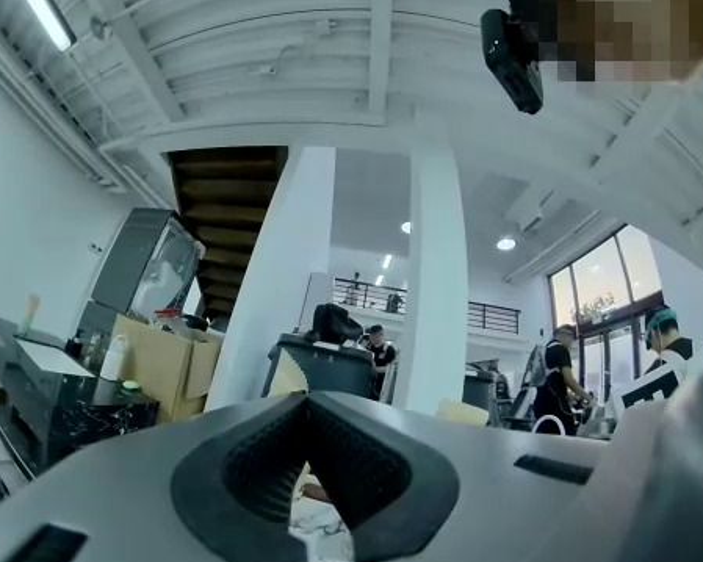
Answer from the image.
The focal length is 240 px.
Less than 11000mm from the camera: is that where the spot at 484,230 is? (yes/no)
Yes
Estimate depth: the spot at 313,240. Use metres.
2.586
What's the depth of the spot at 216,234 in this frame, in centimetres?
230.1
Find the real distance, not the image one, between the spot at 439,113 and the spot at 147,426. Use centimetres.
244.7
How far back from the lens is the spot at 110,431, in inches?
18.4
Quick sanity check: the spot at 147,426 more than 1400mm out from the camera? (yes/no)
No
